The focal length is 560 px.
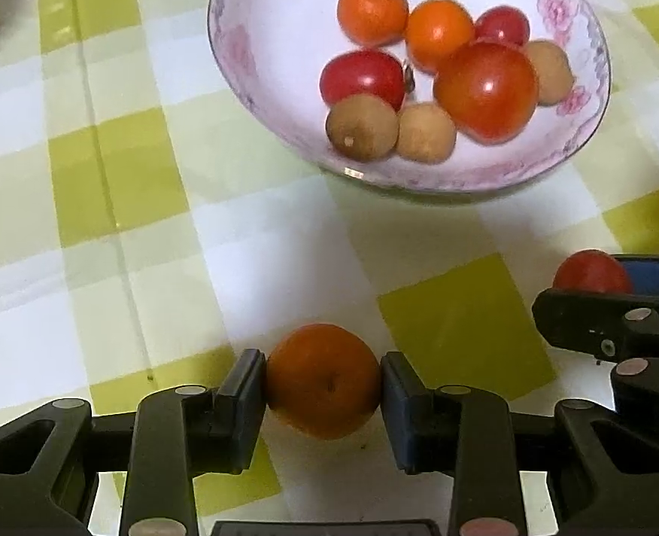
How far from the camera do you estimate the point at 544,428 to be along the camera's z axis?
0.315 ft

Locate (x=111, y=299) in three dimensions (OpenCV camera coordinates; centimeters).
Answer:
(-8.0, 1.2, 19.7)

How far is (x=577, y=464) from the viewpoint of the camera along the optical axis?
0.08 m

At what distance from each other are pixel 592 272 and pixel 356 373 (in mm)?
83

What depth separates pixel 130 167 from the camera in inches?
8.65

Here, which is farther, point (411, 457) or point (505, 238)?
point (505, 238)

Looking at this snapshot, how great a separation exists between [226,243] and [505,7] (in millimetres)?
166

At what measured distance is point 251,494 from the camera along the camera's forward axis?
0.18 meters

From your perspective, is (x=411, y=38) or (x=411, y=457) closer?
(x=411, y=457)

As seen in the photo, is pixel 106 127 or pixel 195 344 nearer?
pixel 195 344

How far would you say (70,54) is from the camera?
240 mm

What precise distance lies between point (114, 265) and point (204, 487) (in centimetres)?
8.9

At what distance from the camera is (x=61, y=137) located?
0.729 ft

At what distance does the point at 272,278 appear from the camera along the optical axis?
0.21 m

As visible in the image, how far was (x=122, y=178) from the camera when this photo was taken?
8.55 inches

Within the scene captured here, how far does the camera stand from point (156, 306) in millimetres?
198

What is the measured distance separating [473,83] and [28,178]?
18.7 centimetres

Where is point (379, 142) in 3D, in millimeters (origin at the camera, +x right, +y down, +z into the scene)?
(18, -45, 197)

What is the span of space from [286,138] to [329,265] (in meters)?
0.05

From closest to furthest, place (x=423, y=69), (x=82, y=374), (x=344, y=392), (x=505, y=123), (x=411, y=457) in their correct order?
(x=411, y=457) < (x=344, y=392) < (x=82, y=374) < (x=505, y=123) < (x=423, y=69)

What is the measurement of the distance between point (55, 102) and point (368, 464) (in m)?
0.20

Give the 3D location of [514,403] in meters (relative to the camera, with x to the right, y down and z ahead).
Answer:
(0.068, 0.051, 0.195)

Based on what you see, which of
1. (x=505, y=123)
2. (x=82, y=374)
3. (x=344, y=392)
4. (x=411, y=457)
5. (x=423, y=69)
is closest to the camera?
(x=411, y=457)
